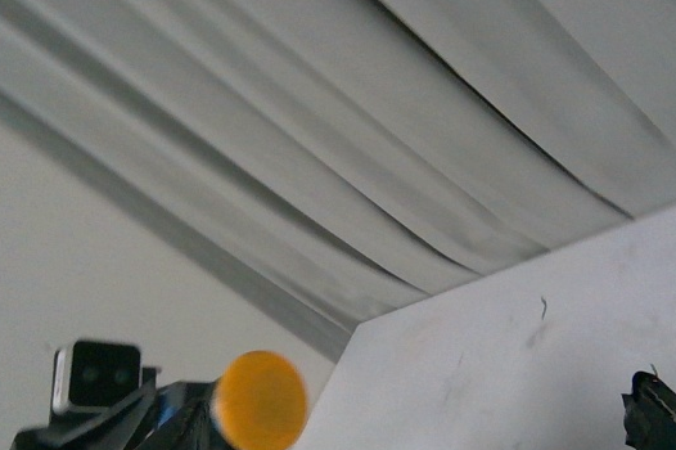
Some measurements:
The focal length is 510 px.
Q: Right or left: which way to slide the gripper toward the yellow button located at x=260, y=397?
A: The yellow button located at x=260, y=397? left.
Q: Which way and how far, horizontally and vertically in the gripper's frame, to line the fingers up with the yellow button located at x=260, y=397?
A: It's 1.7 inches to the left and 2.2 inches down.
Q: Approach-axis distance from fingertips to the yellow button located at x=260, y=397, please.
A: About 2.4 inches.
